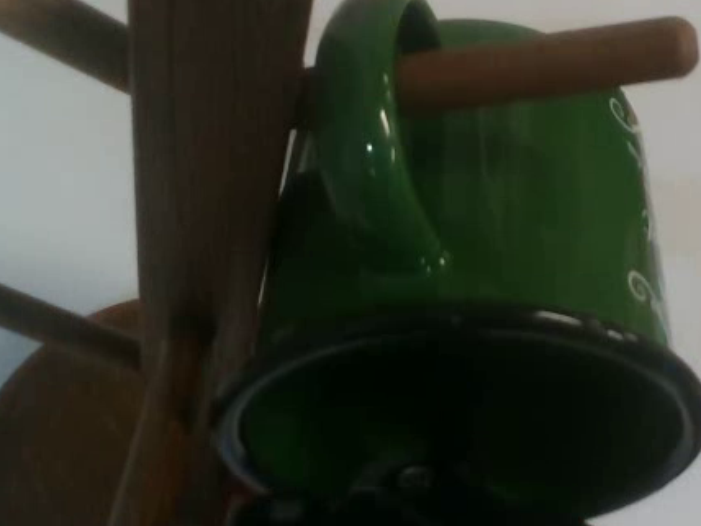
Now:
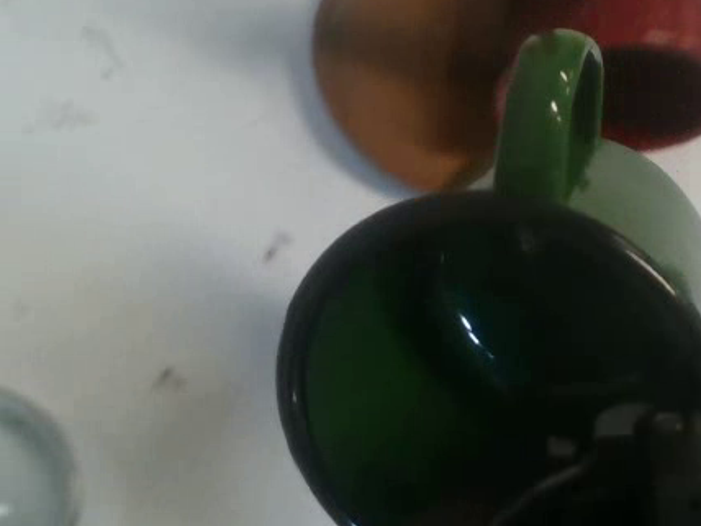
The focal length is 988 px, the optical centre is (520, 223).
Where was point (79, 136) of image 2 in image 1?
out of view
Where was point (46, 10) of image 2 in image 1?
out of view
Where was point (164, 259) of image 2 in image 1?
out of view
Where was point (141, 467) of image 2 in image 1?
out of view
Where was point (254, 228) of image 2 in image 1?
out of view
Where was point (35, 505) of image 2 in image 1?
out of view
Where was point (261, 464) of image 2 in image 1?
out of view
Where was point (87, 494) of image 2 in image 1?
out of view
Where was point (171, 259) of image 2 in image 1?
out of view
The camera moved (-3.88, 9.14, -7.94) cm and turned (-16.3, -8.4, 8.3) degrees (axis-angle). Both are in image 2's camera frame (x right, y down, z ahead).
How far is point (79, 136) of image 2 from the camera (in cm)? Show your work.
Same point in image 1: out of view, so can't triangulate
Depth by eye: about 43.2 cm
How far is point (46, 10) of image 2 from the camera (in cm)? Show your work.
Same point in image 1: out of view, so can't triangulate
Depth by eye: about 44.4 cm
